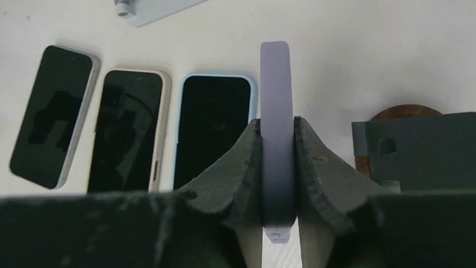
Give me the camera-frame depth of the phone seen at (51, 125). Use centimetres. About 36.6 cm.
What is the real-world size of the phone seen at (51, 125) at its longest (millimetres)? Estimated 145 mm.
